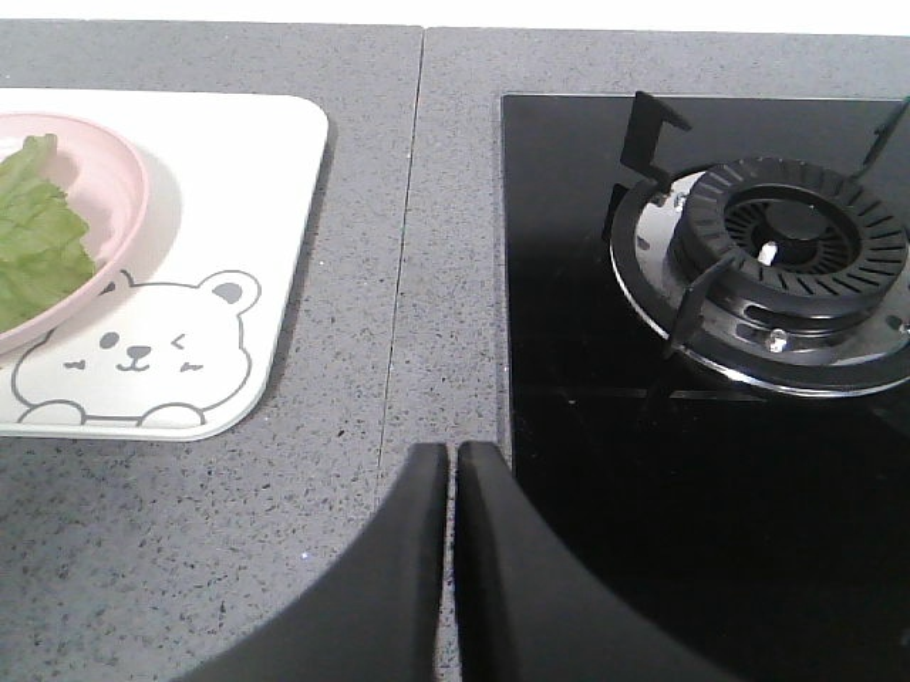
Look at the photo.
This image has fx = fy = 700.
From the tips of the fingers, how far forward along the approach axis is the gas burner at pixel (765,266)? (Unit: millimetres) Something like 226 millimetres.
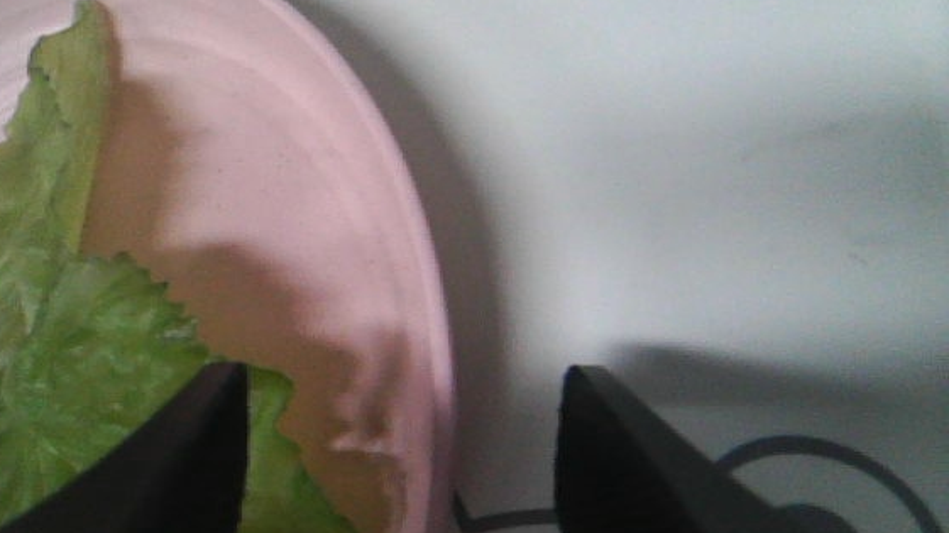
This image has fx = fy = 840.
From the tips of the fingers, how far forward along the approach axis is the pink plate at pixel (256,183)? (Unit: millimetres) Something like 59 millimetres.
